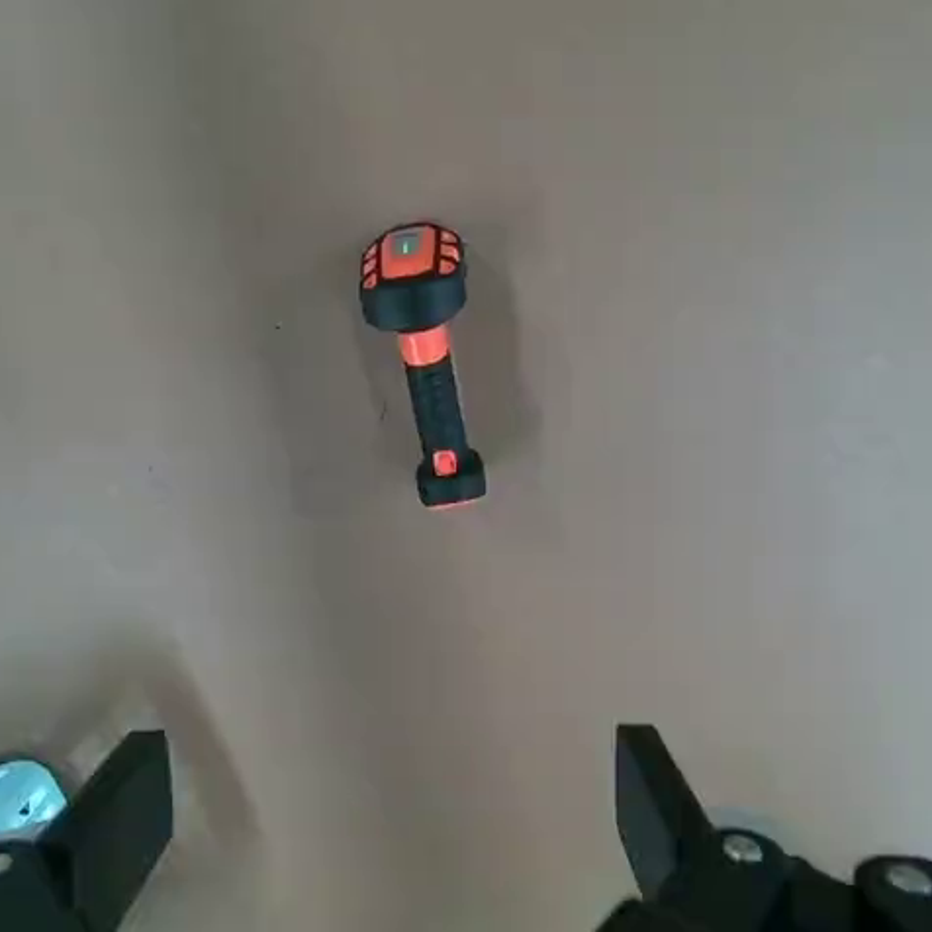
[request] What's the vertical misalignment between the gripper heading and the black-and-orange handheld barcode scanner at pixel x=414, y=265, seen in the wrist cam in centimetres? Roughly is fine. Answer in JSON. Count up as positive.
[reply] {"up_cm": 14}
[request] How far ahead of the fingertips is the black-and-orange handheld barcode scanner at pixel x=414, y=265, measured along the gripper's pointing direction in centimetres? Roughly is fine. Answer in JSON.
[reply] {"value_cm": 35}
